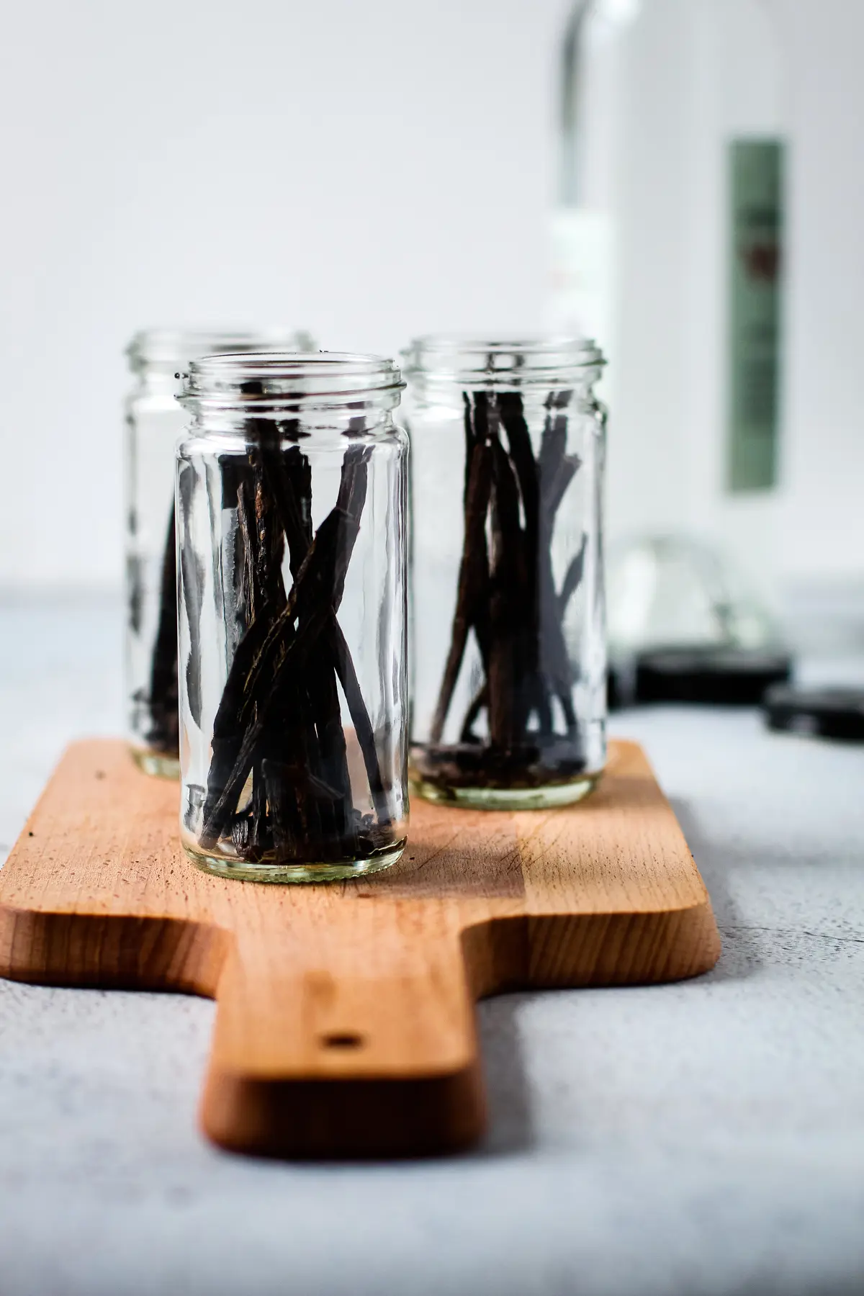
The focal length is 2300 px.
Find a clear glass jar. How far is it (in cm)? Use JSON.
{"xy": [293, 617], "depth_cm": 57.0}
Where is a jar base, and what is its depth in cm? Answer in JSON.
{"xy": [294, 871], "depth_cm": 57.6}
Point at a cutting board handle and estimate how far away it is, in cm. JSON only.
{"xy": [343, 1046], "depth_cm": 47.5}
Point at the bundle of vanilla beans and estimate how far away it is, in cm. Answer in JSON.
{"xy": [289, 672], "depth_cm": 56.9}
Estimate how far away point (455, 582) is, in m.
0.652
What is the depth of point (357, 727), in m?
0.581
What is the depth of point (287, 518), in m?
0.571
